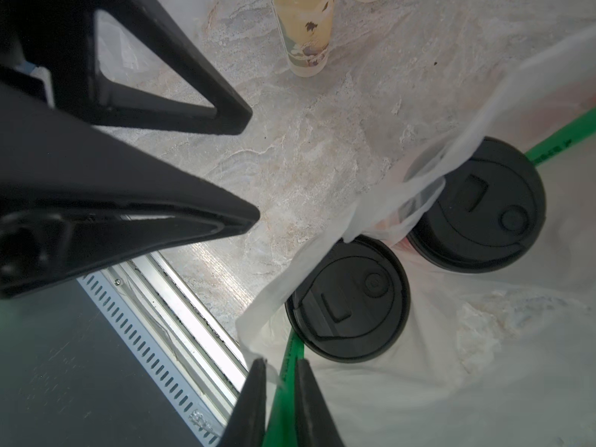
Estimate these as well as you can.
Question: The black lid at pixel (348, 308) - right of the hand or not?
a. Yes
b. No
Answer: a

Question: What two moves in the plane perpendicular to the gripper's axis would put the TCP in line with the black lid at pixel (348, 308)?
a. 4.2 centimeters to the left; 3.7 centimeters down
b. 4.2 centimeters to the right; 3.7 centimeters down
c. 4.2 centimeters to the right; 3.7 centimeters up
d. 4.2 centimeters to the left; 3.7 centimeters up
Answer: b

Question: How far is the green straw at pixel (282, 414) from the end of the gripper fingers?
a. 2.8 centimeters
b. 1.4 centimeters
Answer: b

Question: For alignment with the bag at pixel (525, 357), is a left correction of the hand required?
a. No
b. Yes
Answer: a

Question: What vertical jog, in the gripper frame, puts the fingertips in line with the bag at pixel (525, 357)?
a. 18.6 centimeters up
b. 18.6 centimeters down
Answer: b

